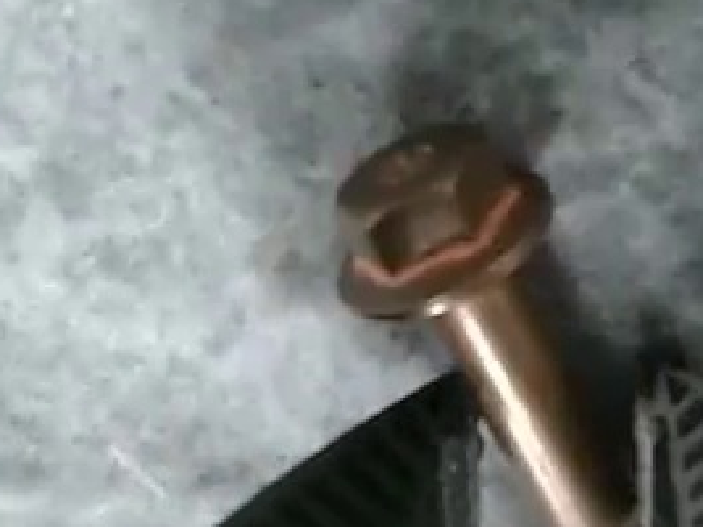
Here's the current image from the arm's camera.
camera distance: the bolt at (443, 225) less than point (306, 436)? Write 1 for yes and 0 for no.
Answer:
1
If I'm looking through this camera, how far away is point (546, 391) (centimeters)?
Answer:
The range from the camera to point (546, 391) is 11.0 centimeters.
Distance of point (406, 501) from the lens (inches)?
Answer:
Point (406, 501) lies at roughly 4.3 inches from the camera.
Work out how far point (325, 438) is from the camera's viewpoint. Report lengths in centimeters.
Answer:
The distance from the camera to point (325, 438) is 12.4 centimeters.
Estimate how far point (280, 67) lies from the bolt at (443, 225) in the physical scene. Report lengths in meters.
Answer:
The vector from the bolt at (443, 225) to point (280, 67) has a length of 0.020 meters.
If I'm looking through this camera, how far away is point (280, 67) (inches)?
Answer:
Point (280, 67) is at a depth of 4.1 inches.
